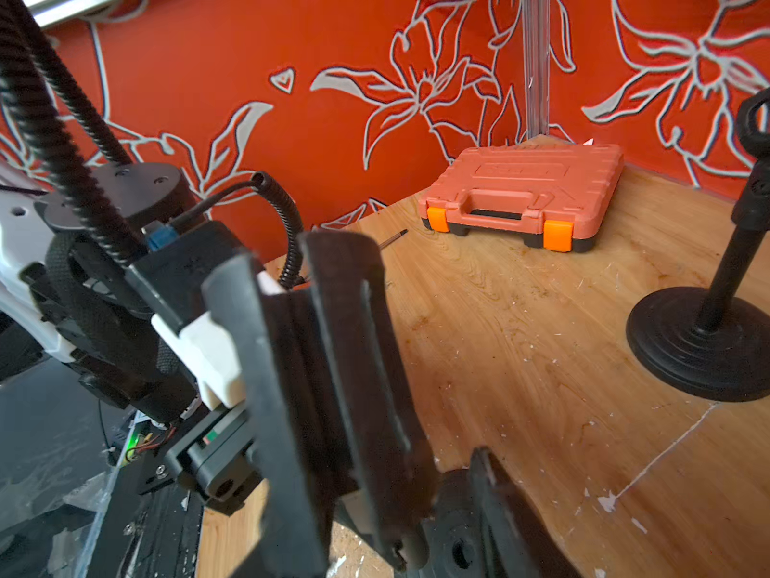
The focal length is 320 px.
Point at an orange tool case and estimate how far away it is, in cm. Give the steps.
Pixel: (538, 193)
Edges: (422, 194), (610, 198)
Size in pixels = √((610 − 422)² + (198 − 194)²) = 188 px
Actual size ≈ 27.2 cm
Distance from the camera = focal length × actual size ÷ size in pixels = 320 × 27.2 ÷ 188 = 46.3 cm
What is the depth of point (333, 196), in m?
0.687
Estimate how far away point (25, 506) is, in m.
0.394
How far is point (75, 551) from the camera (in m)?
0.334
